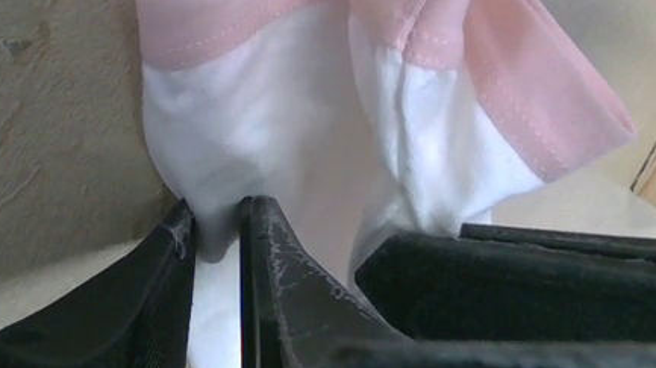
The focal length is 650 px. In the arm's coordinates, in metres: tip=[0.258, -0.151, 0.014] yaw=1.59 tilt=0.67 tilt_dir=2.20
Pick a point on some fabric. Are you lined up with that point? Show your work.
Fabric: at (374, 90)
Where the gripper would land, going straight down: (218, 200)
Gap right in the picture ~ 0.022 m
Gap up in the picture ~ 0.034 m
Picture right, in the arm's axes = (cos(yaw), sin(yaw)) = (cos(1.59), sin(1.59)) = (-0.019, 1.000)
Picture up, in the arm's axes = (-sin(yaw), cos(yaw)) = (-1.000, -0.019)
Move = gap right * picture right + gap up * picture up = 0.022 * (-0.019, 1.000) + 0.034 * (-1.000, -0.019) = (-0.034, 0.021) m
Goal = tip + move = (0.258, -0.151) + (-0.034, 0.021) = (0.224, -0.130) m
Distance to move = sqrt((-0.034)**2 + 0.021**2) = 0.040 m
Lined up (within 0.02 m)? 0.040 >= 0.02, so no
